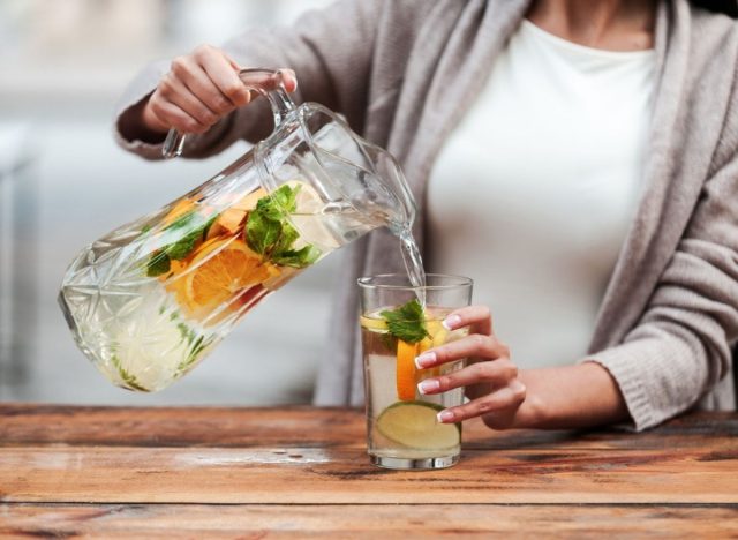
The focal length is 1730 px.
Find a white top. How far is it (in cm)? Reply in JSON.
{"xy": [544, 187], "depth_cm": 156.4}
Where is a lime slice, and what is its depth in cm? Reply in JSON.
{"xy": [418, 426], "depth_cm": 120.5}
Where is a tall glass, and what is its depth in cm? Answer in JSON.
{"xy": [400, 373], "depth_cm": 118.8}
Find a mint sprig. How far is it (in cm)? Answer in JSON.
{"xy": [278, 230], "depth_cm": 116.3}
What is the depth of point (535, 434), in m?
1.357
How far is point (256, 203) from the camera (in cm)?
117.9
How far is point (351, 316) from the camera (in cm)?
165.8
